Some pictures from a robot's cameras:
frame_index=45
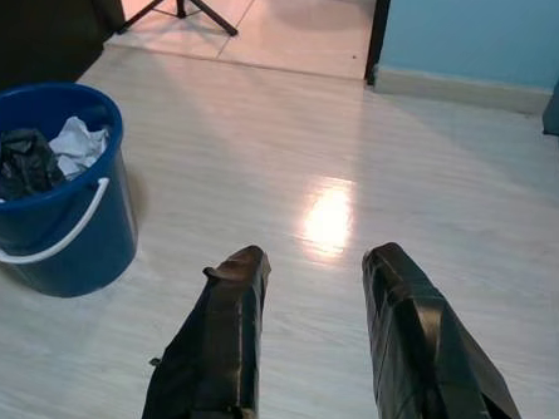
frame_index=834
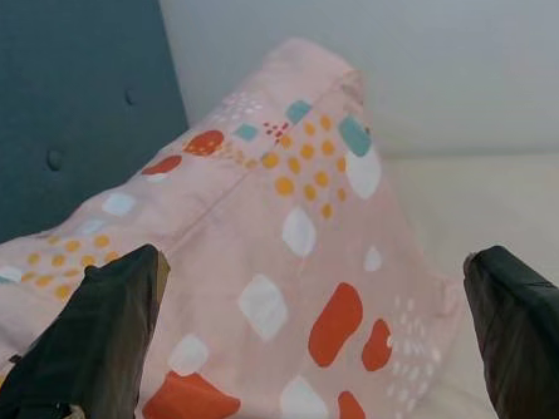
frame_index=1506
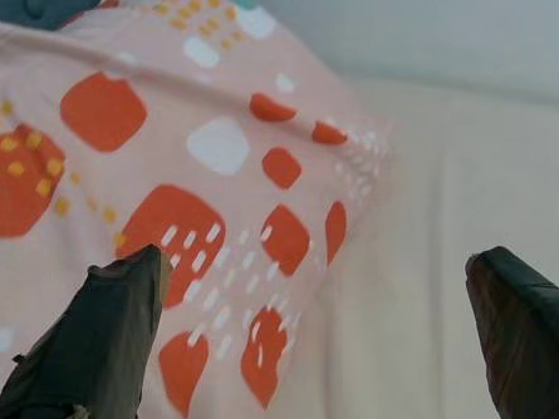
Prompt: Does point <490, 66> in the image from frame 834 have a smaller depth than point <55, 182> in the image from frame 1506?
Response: No.

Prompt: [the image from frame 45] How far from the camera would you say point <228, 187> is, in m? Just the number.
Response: 1.045

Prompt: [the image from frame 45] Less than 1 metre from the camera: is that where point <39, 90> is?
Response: Yes.

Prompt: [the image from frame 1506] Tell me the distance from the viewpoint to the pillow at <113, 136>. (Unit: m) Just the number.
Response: 0.337

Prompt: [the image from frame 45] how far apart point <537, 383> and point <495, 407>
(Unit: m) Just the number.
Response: 0.841

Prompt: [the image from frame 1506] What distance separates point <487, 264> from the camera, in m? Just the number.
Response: 0.097

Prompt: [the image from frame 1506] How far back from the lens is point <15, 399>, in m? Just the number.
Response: 0.063

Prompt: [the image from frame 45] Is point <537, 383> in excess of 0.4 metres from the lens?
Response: Yes.

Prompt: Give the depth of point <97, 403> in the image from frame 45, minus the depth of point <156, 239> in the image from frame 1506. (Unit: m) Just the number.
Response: 0.429

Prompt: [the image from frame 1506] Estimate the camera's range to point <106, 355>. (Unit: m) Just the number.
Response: 0.069

